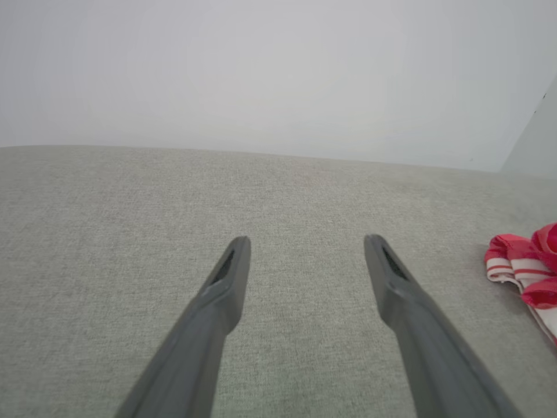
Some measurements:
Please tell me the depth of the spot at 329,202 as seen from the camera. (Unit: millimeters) 304
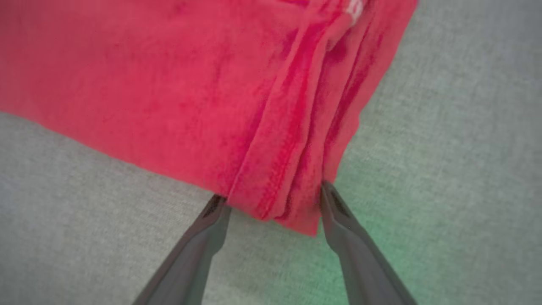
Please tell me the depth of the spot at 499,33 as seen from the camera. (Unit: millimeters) 101
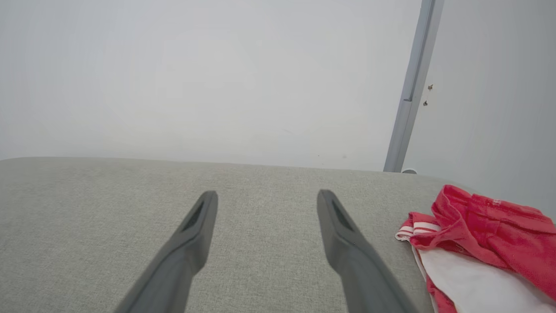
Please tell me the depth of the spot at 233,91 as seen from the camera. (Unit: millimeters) 601
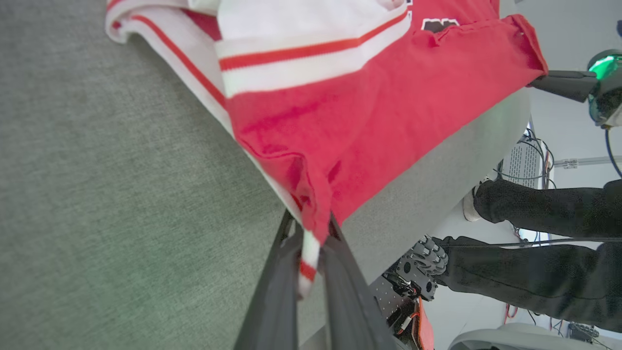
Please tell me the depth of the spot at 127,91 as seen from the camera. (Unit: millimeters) 108
